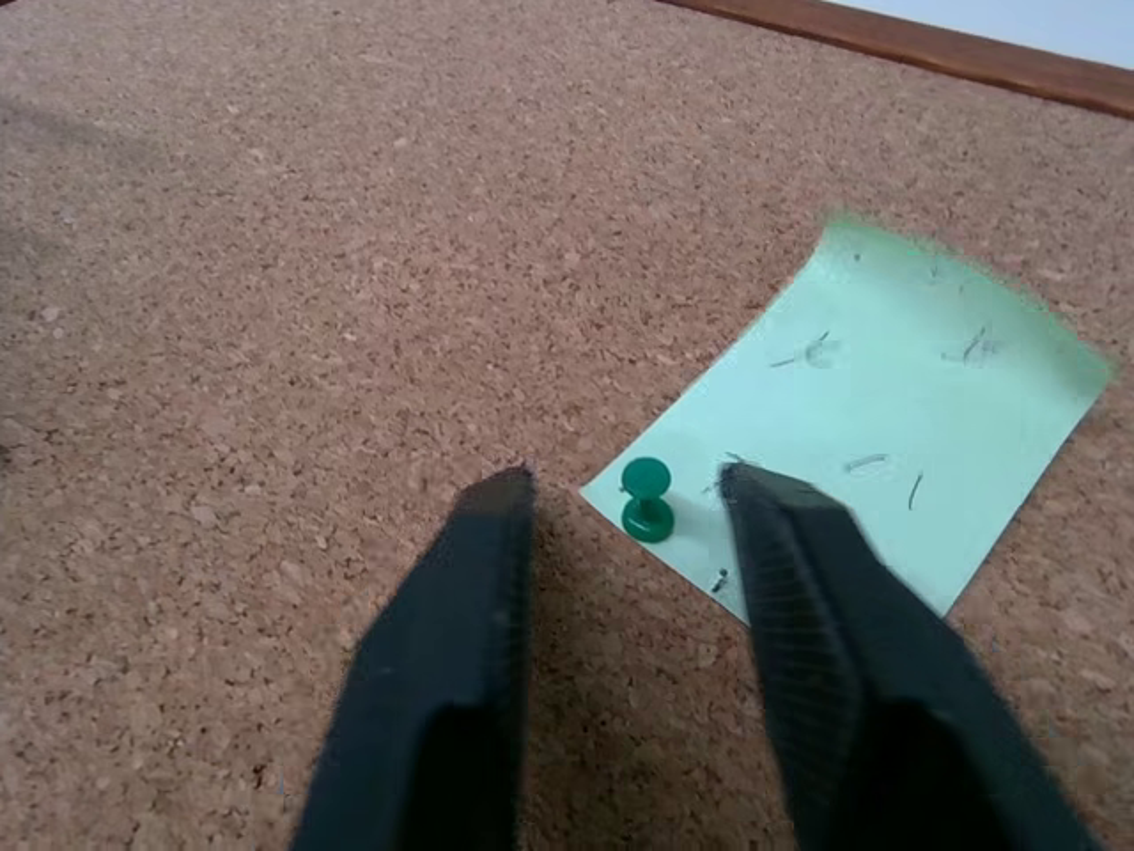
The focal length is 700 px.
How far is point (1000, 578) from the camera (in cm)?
9.6
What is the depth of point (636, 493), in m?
0.095
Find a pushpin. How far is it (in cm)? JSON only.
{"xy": [647, 515], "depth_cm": 10.2}
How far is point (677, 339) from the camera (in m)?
0.125
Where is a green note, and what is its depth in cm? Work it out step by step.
Location: (899, 382)
Edges: (734, 344), (994, 539)
Apparent span = sqrt((994 - 734)^2 + (539 - 344)^2) = 325 px
Real span ≈ 5.0 cm
Distance = focal length * real span / apparent span = 700 * 5.0 / 325 = 10.8 cm
